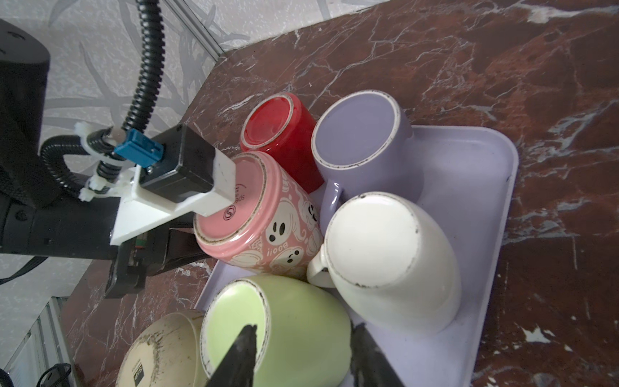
The spot at [535, 333] appears at a camera distance of 6 inches.
From where the picture was taken, the spot at [524, 186] is about 8 inches away.
In this image, the depth of the spot at [250, 302] is roughly 6 inches.
Measured from the camera, the spot at [237, 358] is 3 inches away.
The depth of the spot at [487, 187] is 8 inches.
